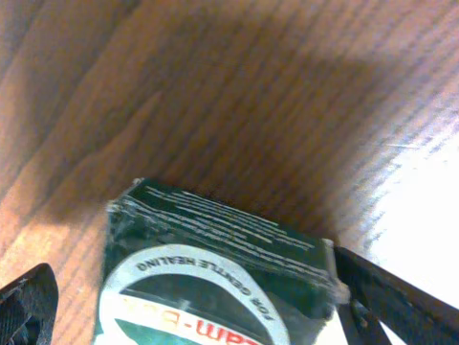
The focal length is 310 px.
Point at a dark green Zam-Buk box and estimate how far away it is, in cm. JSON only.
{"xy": [219, 278], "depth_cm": 8.0}
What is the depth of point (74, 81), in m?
0.105
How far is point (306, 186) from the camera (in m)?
0.092
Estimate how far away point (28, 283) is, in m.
0.077
